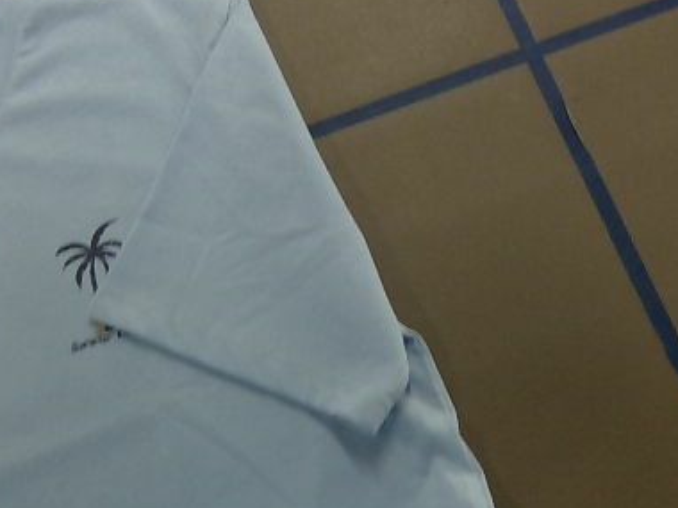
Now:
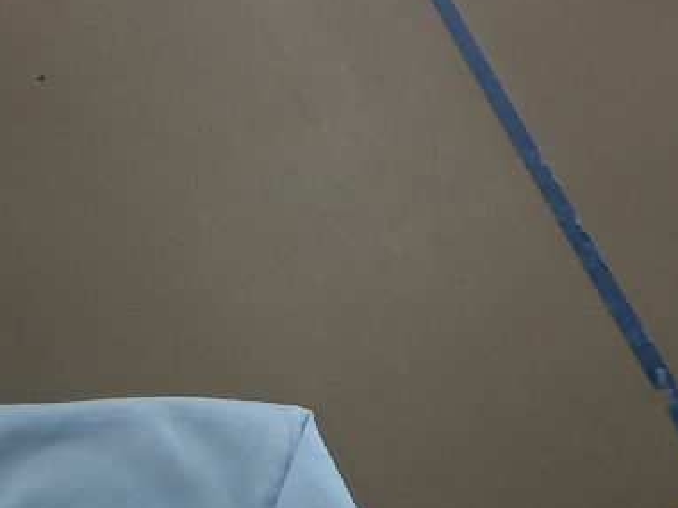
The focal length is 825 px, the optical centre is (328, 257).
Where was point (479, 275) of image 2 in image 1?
out of view
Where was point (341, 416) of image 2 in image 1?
[268, 0]
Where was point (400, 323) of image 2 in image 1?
out of view
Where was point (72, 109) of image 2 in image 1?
out of view
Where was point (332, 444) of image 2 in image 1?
[260, 17]
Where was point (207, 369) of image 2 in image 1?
out of view
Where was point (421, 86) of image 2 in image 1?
out of view
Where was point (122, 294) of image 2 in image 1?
out of view
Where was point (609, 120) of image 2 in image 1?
out of view
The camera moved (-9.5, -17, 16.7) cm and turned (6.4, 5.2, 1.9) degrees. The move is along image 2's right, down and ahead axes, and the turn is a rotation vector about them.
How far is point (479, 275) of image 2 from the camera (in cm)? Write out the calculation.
Match in image 1: out of view, so can't triangulate
Depth ≈ 38.3 cm
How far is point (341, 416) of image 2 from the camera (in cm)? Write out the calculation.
Match in image 1: (268, 0)
Lens distortion: small
With the camera's turn undone = (268, 0) rotated by (-6.4, -5.2, -1.9) degrees = (188, 99)
Disparity in y = 99 − 416 = -317 px
Pixels from centre = 99 − 257 = -158 px
Depth = (focal length × move down − pixels from centre × move ahead) / disparity = (825 × (-17) − (-158) × 16.7) / (-317) = (-14025 − (-2638.6)) / (-317) = -11386.4 / (-317) = 35.9 cm
